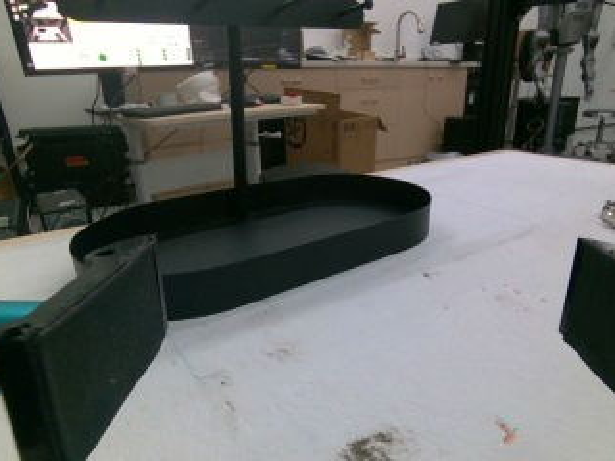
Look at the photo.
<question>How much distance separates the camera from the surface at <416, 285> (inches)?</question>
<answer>11.1 in.</answer>
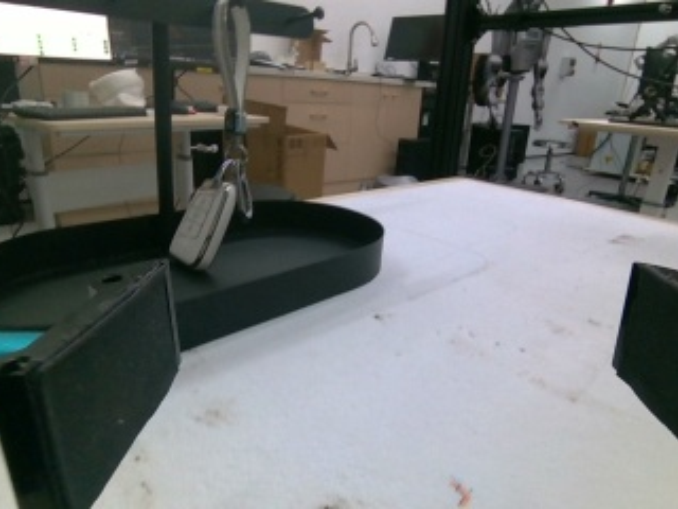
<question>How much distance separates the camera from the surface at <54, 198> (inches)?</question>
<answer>66.0 in.</answer>
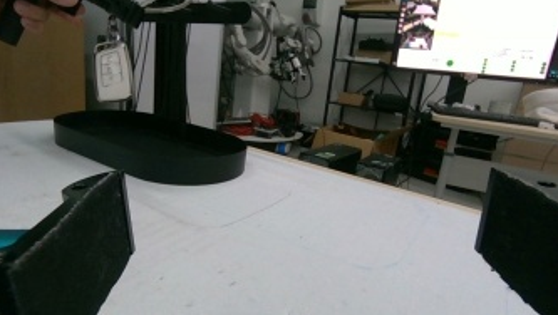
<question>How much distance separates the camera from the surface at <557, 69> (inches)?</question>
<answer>59.1 in.</answer>
